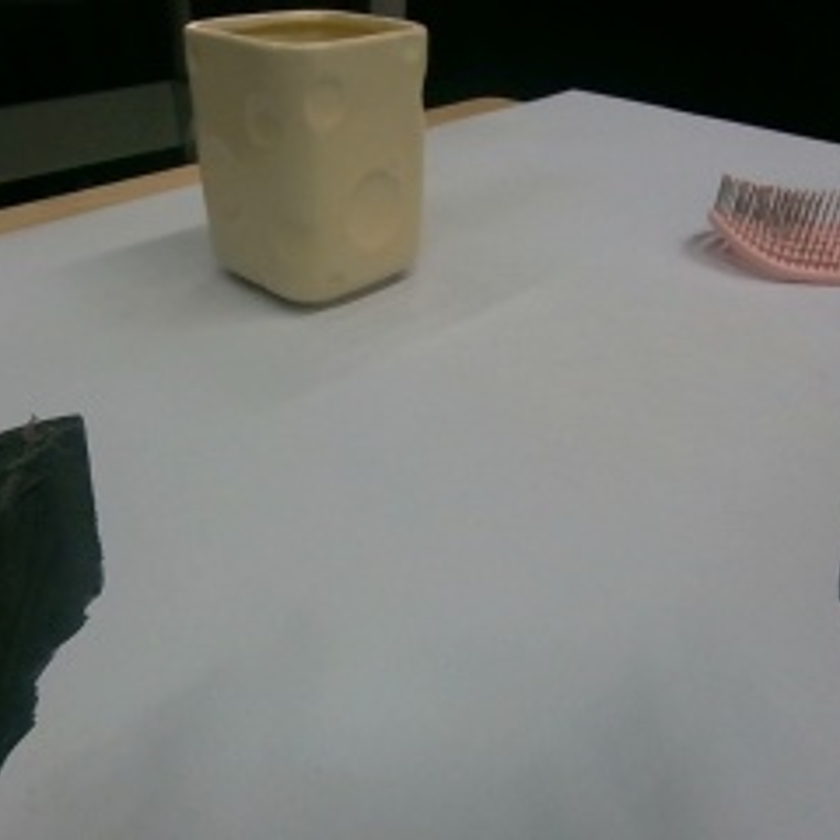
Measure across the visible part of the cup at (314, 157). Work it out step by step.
Actual span ≈ 9.9 cm
Endpoints: (197, 157), (421, 157)
Span in pixels = 421 - 197 = 224 px
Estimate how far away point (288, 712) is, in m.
0.178
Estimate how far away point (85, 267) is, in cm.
37.8
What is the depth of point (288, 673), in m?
0.186
